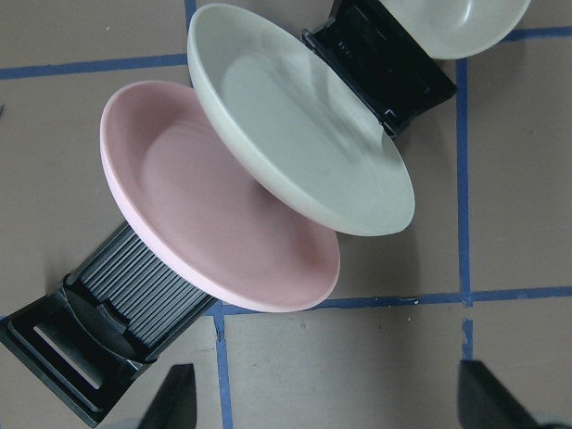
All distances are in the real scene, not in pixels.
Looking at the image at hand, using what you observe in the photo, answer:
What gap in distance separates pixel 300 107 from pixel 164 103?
0.10 metres

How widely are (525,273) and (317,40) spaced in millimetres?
289

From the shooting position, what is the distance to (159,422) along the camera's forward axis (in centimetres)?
11.1

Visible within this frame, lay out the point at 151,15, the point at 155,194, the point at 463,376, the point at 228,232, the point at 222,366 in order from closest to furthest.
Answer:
the point at 463,376, the point at 155,194, the point at 228,232, the point at 151,15, the point at 222,366

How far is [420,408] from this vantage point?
1.395ft

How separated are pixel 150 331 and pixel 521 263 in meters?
0.36

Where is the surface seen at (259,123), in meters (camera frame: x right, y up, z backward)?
(-0.018, 0.060, -0.283)

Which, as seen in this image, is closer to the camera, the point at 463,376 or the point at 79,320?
the point at 463,376

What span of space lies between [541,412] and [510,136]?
0.901ft

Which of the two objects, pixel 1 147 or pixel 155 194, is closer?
pixel 155 194

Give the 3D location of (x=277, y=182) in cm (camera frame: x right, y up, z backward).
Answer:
(-0.4, 1.6, -22.0)

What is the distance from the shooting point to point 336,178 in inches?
12.30

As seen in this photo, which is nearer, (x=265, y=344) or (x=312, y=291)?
(x=312, y=291)

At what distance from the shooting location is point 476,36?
34.8 cm

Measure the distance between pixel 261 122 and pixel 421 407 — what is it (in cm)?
32.6

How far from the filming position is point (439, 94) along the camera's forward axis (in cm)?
32.9

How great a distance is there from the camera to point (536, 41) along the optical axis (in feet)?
1.26

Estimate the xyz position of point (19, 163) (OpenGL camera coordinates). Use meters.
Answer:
(-0.253, 0.048, -0.411)

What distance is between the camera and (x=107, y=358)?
1.296ft

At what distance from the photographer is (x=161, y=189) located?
0.28m

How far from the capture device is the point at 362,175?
1.133ft

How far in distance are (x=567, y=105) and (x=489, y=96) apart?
0.07 metres

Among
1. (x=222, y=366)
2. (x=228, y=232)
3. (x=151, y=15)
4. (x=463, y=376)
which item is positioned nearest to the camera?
(x=463, y=376)
